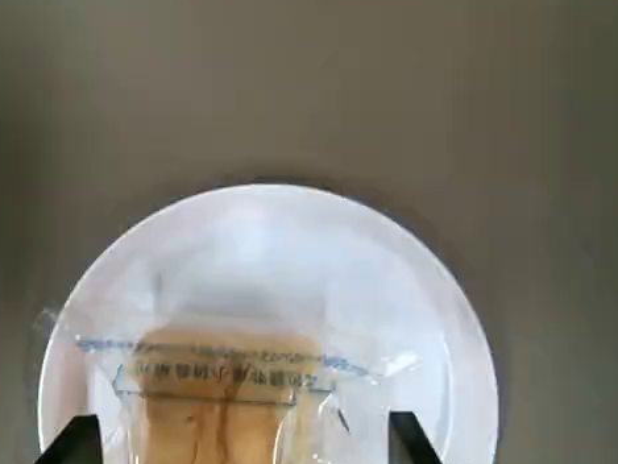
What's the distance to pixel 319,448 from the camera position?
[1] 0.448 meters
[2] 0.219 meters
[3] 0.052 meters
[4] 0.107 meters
2
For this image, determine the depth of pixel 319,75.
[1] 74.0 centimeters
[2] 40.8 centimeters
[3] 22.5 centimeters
3
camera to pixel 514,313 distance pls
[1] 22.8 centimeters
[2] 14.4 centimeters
1
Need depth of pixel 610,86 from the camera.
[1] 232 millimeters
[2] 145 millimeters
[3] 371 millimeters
1
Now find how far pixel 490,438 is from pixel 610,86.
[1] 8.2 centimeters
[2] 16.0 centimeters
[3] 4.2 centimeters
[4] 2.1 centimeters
2
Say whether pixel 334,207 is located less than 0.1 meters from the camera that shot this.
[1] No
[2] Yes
1
